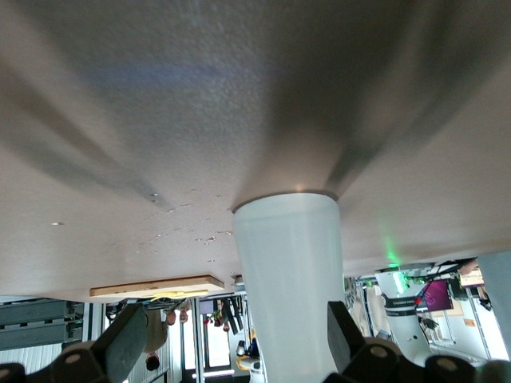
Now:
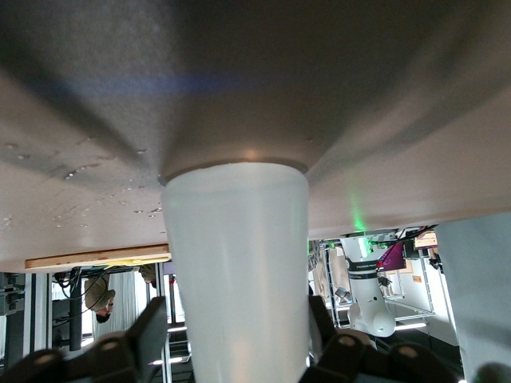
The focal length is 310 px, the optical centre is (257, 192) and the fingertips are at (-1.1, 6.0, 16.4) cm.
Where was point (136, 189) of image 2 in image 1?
[205, 220]
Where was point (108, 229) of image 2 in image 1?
[168, 257]
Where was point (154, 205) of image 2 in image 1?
[211, 234]
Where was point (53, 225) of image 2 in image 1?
[125, 253]
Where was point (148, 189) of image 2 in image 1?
[214, 219]
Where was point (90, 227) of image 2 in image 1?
[155, 255]
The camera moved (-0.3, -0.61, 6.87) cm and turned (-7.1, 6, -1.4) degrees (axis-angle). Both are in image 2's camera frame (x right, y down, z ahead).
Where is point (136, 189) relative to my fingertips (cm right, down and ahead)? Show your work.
Same point in image 1: (205, 220)
Lens distortion: small
With the camera's turn undone = (205, 220) rotated by (7.1, -6, 1.4) degrees = (171, 180)
Parallax in x = 171 - 136 = 35 px
Pixels from centre = 171 - 257 = -86 px
Depth = (focal length × move right - pixels from centre × move ahead) / parallax = (310 × (-0.3) - (-86) × 6.87) / 35 = (-93 - (-590.82)) / 35 = 497.82 / 35 = 14.2 cm
Right of the camera = (x - centre x) × depth / focal length = (136 - 257) × 14.2 / 310 = -5.5 cm
Down from the camera = (y - centre y) × depth / focal length = (189 - 192) × 14.2 / 310 = -0.1 cm
From the fingertips = (right, down, depth) - fingertips = (-5.5, -0.1, 14.2) - (-1.1, 6.0, 16.4) = (-4.4, -6.1, -2.2) cm
Would closing now pinch that exact spot? no
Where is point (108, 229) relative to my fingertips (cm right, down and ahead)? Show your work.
Same point in image 1: (168, 257)
Lens distortion: small, but the parallax is too slight for a reliable depth
Estimated depth ≈ 27.6 cm
Right of the camera = (x - centre x) × depth / focal length = (108 - 257) × 27.6 / 310 = -13.3 cm
Down from the camera = (y - centre y) × depth / focal length = (229 - 192) × 27.6 / 310 = 3.3 cm
From the fingertips = (right, down, depth) - fingertips = (-13.3, 3.3, 27.6) - (-1.1, 6.0, 16.4) = (-12.2, -2.7, 11.2) cm
Would closing now pinch that exact spot? no
